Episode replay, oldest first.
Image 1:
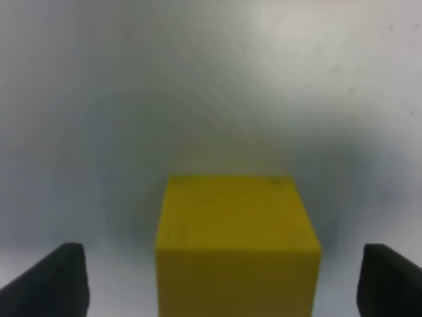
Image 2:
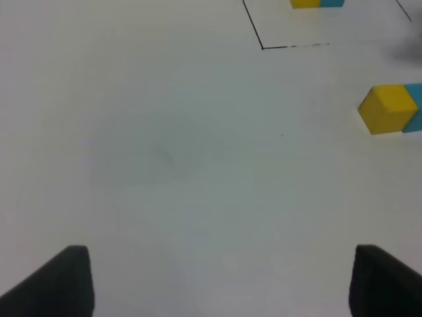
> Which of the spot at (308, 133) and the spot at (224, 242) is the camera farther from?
the spot at (308, 133)
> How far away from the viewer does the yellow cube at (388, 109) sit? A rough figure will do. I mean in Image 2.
roughly 0.43 meters
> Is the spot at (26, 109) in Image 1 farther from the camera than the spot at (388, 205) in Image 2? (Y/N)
N
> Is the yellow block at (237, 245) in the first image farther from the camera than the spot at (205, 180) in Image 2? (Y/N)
N
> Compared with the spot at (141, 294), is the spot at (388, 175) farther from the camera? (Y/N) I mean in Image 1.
N
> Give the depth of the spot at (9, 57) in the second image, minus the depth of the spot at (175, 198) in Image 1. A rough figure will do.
0.35 meters
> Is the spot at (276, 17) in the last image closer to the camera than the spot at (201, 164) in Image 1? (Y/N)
N
